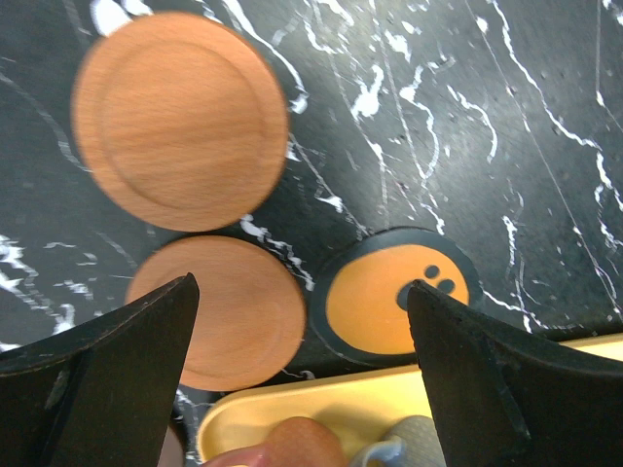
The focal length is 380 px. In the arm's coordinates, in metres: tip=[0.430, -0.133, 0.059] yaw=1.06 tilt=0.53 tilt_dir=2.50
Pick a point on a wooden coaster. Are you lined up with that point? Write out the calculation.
Wooden coaster: at (180, 114)
Spot straight below the gripper: (295, 245)
Gap right in the picture ≈ -0.048 m
Gap up in the picture ≈ 0.063 m
Picture right, in the arm's axes = (cos(yaw), sin(yaw)) = (cos(1.06), sin(1.06)) = (0.489, 0.872)
Picture up, in the arm's axes = (-sin(yaw), cos(yaw)) = (-0.872, 0.489)
Move = gap right × picture right + gap up × picture up = -0.048 × (0.489, 0.872) + 0.063 × (-0.872, 0.489) = (-0.078, -0.011) m
Target = tip + move = (0.430, -0.133) + (-0.078, -0.011) = (0.352, -0.144) m
Distance to move = √((-0.078)² + (-0.011)²) = 0.079 m
Lined up (within 0.02 m)? 0.079 ≥ 0.02, so no
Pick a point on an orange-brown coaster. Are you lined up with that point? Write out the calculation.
Orange-brown coaster: at (357, 304)
Spot straight below the gripper: (295, 245)
Gap right in the picture ≈ 0.032 m
Gap up in the picture ≈ -0.033 m
Picture right, in the arm's axes = (cos(yaw), sin(yaw)) = (cos(1.06), sin(1.06)) = (0.489, 0.872)
Picture up, in the arm's axes = (-sin(yaw), cos(yaw)) = (-0.872, 0.489)
Move = gap right × picture right + gap up × picture up = 0.032 × (0.489, 0.872) + (-0.033) × (-0.872, 0.489) = (0.044, 0.012) m
Target = tip + move = (0.430, -0.133) + (0.044, 0.012) = (0.474, -0.121) m
Distance to move = √(0.044² + 0.012²) = 0.046 m
Lined up (within 0.02 m)? 0.046 ≥ 0.02, so no
